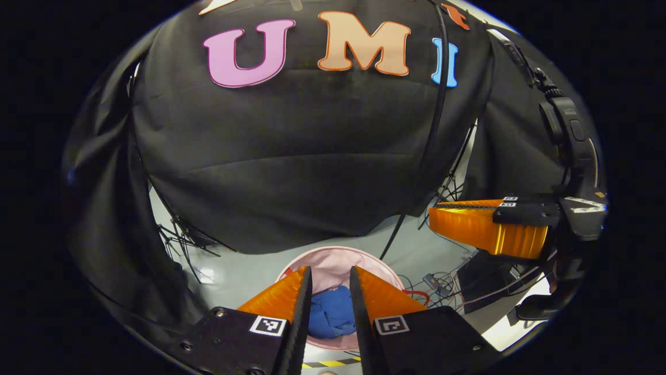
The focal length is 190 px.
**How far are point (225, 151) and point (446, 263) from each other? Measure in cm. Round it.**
160 centimetres

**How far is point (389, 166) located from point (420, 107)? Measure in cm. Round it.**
30 centimetres

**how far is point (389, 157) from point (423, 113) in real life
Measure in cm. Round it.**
24 centimetres

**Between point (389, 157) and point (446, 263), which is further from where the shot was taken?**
point (446, 263)

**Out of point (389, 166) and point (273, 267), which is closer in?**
point (389, 166)

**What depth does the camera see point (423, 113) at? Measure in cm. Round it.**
58 centimetres

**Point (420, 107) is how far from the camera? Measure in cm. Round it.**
56 centimetres

